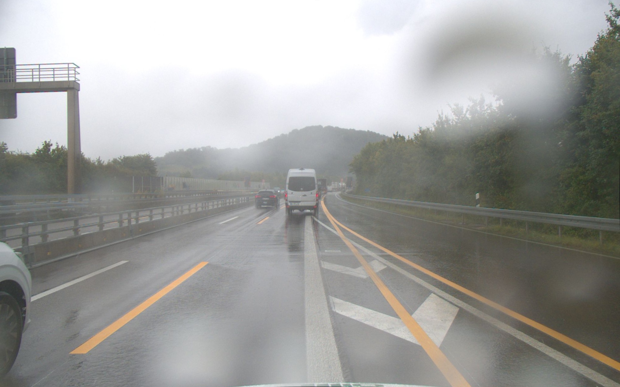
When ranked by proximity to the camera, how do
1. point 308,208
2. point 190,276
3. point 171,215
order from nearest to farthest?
point 190,276 → point 171,215 → point 308,208

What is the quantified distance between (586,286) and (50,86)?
98.9 feet

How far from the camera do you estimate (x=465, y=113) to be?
36072 mm

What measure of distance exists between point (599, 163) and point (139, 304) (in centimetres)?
1786

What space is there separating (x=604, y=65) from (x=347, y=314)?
49.0 ft

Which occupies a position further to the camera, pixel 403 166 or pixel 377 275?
pixel 403 166

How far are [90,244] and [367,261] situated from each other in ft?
22.0

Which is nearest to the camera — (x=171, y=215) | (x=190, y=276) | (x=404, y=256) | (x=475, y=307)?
(x=475, y=307)

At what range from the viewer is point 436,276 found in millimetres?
9444

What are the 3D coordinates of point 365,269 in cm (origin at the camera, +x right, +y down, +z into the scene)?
(96, 145, 1005)

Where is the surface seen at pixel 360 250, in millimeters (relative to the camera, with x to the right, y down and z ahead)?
(1129, 1425, 12912)

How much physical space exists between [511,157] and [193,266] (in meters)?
20.3

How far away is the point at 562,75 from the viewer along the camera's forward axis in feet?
71.8

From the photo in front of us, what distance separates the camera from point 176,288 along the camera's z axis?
26.6ft

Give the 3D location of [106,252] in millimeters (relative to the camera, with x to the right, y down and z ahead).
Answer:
(-5401, 1537, 13524)

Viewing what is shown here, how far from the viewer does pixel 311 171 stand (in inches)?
1180

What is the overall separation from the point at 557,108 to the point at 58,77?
27330 mm

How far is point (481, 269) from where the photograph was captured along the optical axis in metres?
22.1

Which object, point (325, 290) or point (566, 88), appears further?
point (566, 88)

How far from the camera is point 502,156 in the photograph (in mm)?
27843

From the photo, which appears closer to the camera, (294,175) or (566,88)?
(566,88)

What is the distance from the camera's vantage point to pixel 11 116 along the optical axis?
32688 millimetres

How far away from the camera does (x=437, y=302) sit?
706 centimetres
